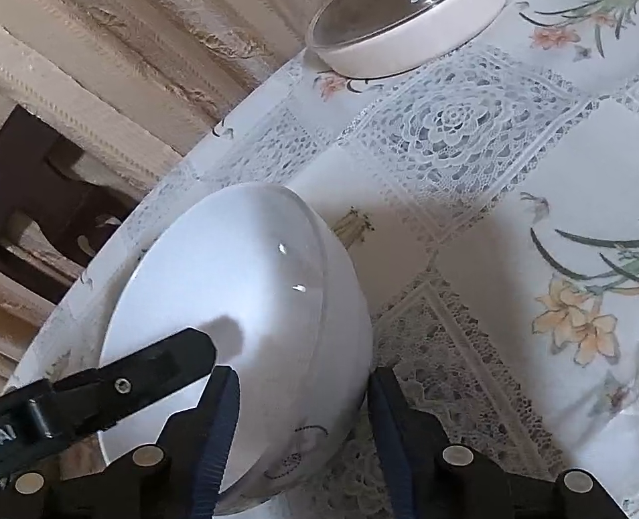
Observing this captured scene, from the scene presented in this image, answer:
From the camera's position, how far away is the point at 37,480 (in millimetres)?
59

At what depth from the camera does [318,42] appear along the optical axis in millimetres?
258

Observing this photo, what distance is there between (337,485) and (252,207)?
0.348ft

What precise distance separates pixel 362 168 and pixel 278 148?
0.282 feet

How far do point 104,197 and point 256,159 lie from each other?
0.446 m

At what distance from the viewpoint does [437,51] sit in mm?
209

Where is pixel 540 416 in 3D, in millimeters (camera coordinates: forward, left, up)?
(100, -64, -44)

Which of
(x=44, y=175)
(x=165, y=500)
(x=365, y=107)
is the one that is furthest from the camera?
(x=44, y=175)

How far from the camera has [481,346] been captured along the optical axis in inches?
4.82

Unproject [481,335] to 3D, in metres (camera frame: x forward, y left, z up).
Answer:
(0.125, -0.052, -0.024)

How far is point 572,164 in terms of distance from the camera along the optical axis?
130mm

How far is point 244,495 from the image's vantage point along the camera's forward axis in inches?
3.83

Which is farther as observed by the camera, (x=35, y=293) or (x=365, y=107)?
(x=35, y=293)

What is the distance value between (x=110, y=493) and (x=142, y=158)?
51.2 cm

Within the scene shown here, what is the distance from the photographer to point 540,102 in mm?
152

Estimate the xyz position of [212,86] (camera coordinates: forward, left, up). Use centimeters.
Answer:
(51.2, 14.3, 23.6)

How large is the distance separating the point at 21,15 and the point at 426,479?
0.555 meters

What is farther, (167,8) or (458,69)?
(167,8)

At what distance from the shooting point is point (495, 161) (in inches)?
6.05

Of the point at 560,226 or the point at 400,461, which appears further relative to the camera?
the point at 560,226

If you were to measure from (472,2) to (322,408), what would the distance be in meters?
0.223

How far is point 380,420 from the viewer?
0.101 metres

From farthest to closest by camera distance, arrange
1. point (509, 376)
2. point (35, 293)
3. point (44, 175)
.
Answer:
1. point (35, 293)
2. point (44, 175)
3. point (509, 376)
